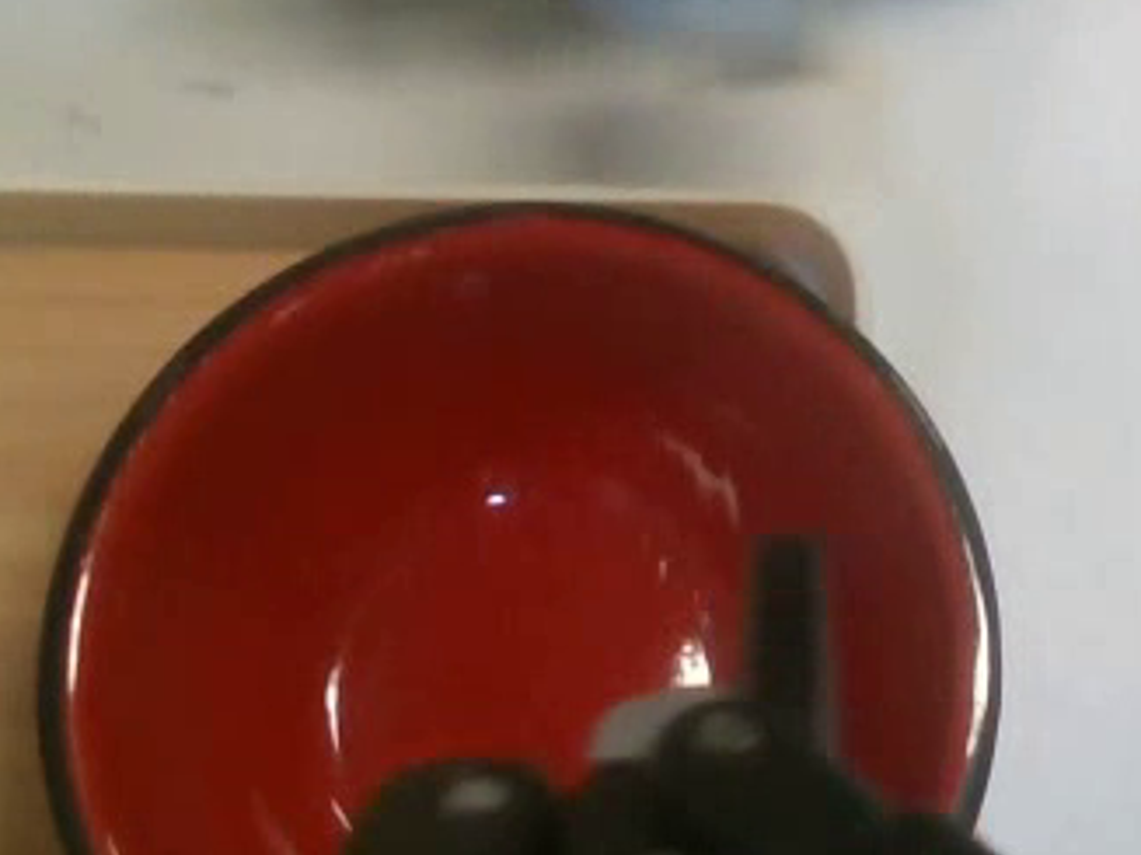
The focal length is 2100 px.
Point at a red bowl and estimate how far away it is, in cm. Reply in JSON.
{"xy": [441, 500], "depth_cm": 40.2}
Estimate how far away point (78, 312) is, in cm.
42.5
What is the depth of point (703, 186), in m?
0.46
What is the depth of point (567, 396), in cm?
39.7
